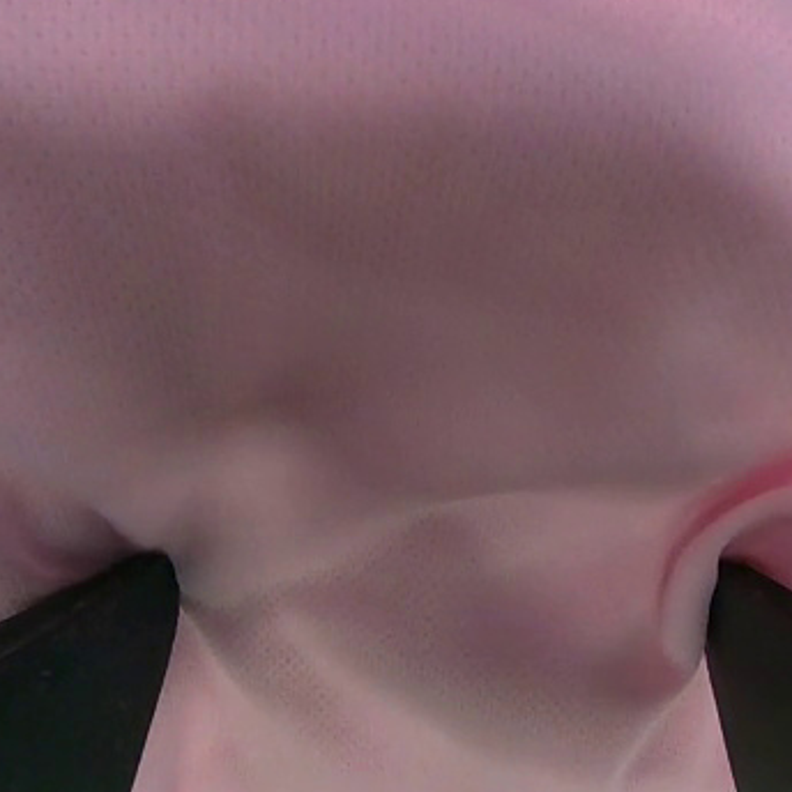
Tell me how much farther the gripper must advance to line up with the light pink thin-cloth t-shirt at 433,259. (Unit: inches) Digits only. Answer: 0.3
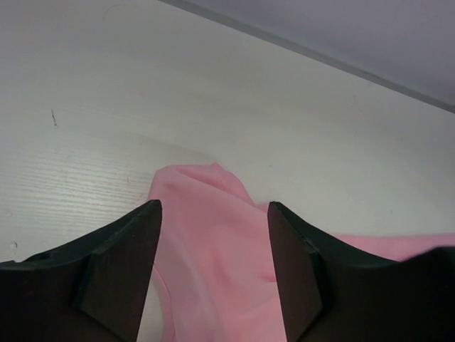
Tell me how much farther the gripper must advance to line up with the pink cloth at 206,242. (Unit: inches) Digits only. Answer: 1.6
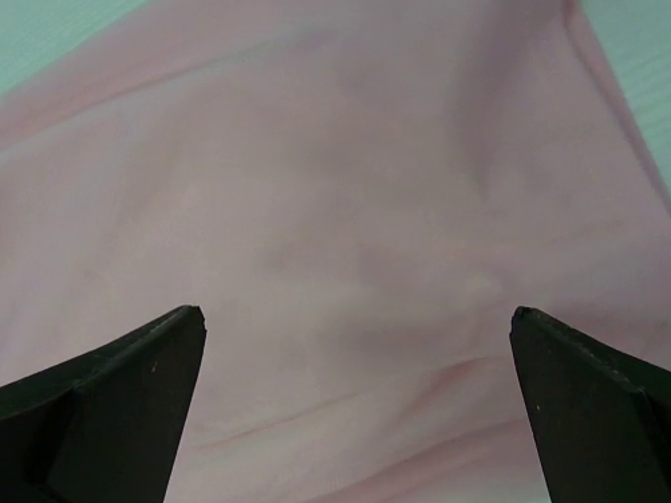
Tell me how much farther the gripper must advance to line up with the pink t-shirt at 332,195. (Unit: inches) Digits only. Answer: 2.9
